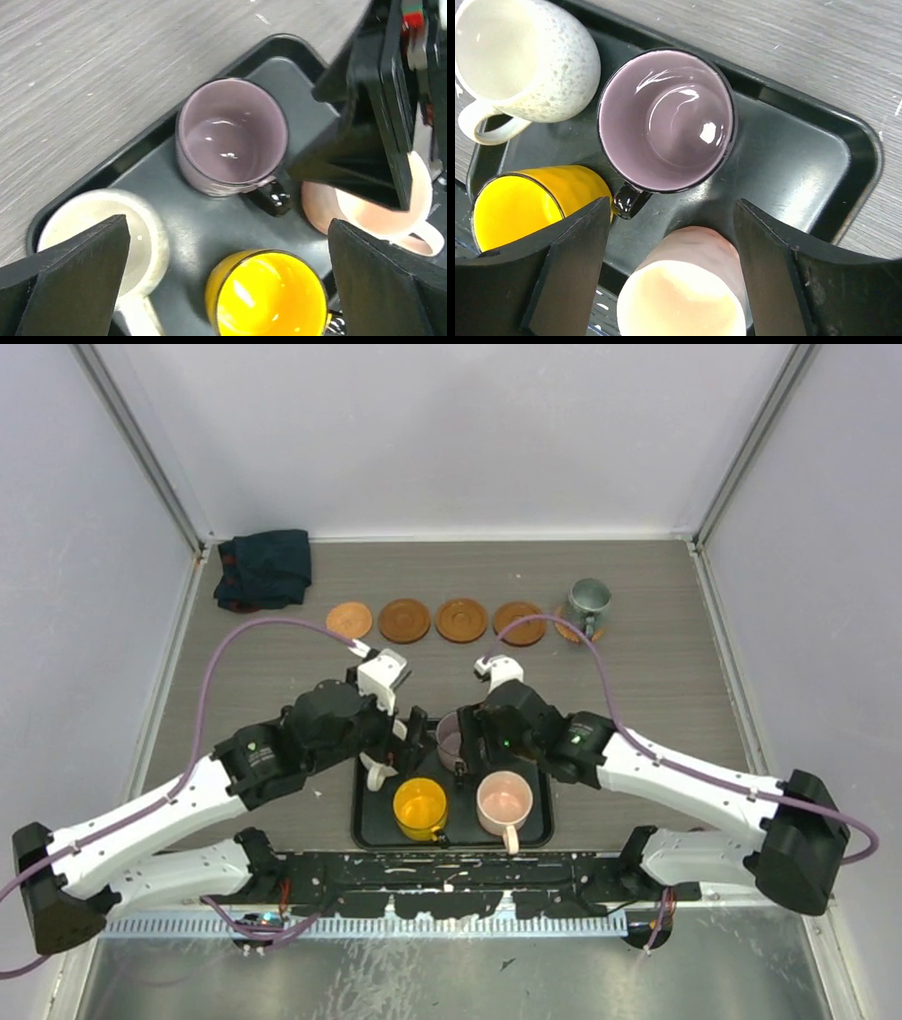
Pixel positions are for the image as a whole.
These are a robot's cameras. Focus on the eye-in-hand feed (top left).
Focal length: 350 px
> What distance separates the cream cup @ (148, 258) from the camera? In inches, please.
10
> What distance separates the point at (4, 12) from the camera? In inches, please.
14
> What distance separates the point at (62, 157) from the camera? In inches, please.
13
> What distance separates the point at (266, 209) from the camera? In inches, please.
12
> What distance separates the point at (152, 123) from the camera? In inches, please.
14
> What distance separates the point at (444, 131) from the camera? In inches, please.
6
